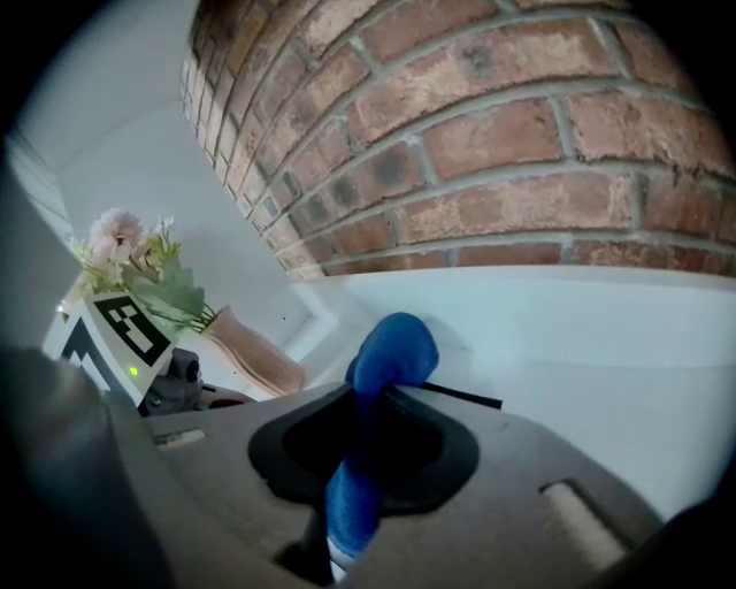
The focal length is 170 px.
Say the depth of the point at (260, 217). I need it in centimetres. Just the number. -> 35.3
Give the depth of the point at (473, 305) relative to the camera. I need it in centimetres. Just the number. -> 11.7
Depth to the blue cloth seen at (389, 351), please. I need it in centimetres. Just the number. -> 10.8
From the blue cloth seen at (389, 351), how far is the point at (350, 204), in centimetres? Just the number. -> 18.5
